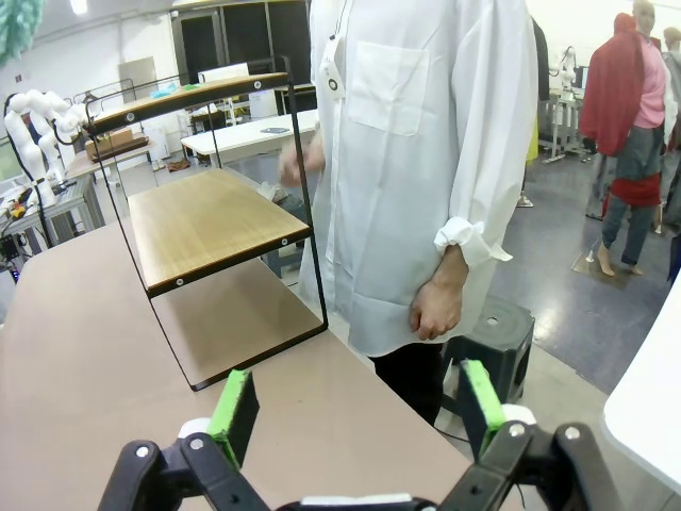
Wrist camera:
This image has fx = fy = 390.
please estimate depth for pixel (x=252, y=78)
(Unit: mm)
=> 344 mm
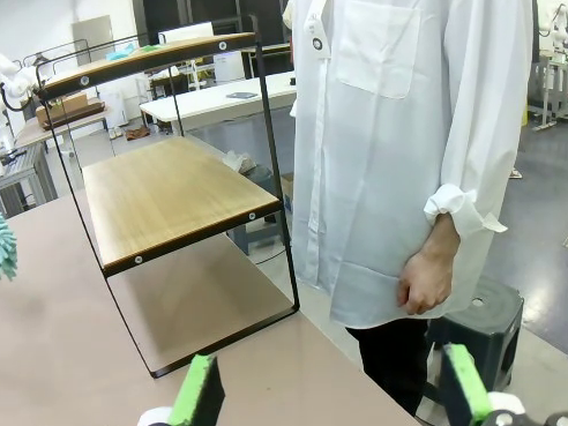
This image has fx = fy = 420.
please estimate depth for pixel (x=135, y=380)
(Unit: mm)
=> 453 mm
